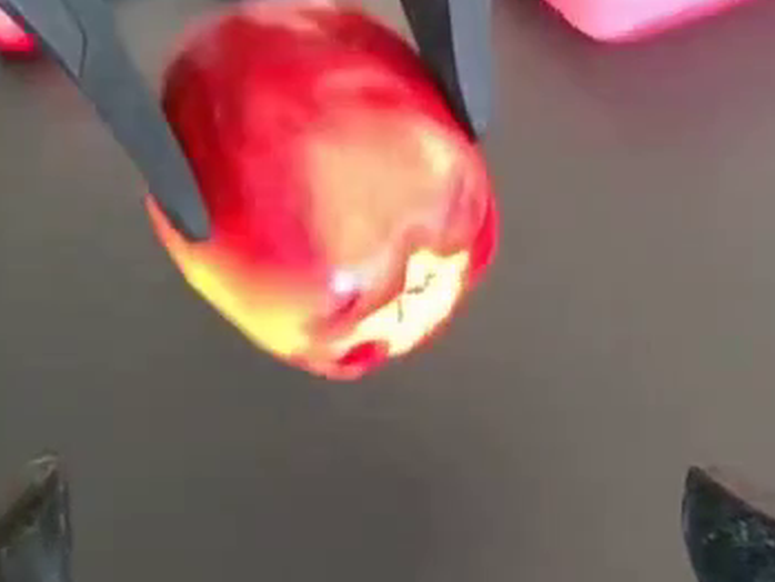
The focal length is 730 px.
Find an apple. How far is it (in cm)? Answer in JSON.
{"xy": [334, 156], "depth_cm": 14.2}
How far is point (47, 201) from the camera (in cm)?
39.2
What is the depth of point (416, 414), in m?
0.269
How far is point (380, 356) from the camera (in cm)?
16.3
